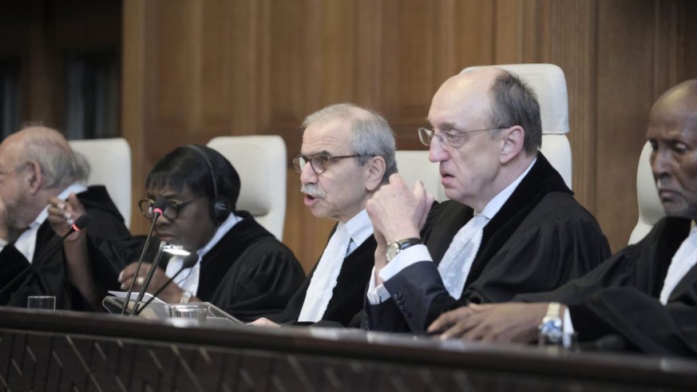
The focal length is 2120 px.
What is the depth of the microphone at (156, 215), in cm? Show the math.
Edge pixels: (163, 198), (121, 311)
Real span parallel to the image plane: about 34.4 cm
Span in pixels = sqrt((163 - 121)^2 + (311 - 198)^2) = 121 px
Depth = focal length * real span / span in pixels = 2120 * 34.4 / 121 = 602.7 cm
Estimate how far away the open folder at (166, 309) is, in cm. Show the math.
Edge pixels: (101, 303), (243, 322)
Real span parallel to the image plane: about 38.2 cm
Span in pixels = sqrt((243 - 101)^2 + (322 - 303)^2) = 143 px
Depth = focal length * real span / span in pixels = 2120 * 38.2 / 143 = 566.3 cm
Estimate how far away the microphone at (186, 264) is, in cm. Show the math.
Edge pixels: (132, 313), (198, 255)
Real span parallel to the image plane: about 22.8 cm
Span in pixels = sqrt((198 - 132)^2 + (313 - 255)^2) = 88 px
Depth = focal length * real span / span in pixels = 2120 * 22.8 / 88 = 549.3 cm
